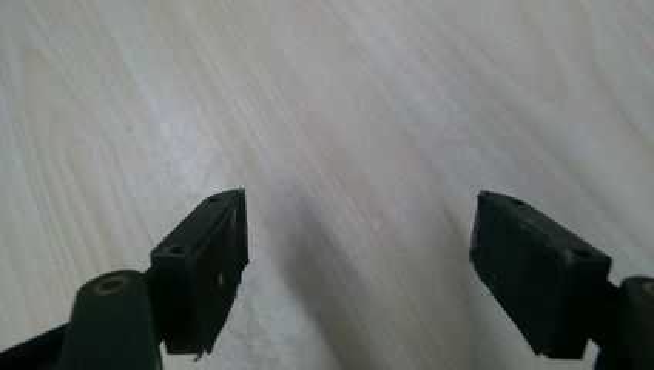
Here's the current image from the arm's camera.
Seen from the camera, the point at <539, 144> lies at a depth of 11.6 centimetres.
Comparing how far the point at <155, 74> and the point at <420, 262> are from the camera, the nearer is the point at <420, 262>.
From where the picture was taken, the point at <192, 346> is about 6.9 centimetres away.
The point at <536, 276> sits 7.0 centimetres from the camera.
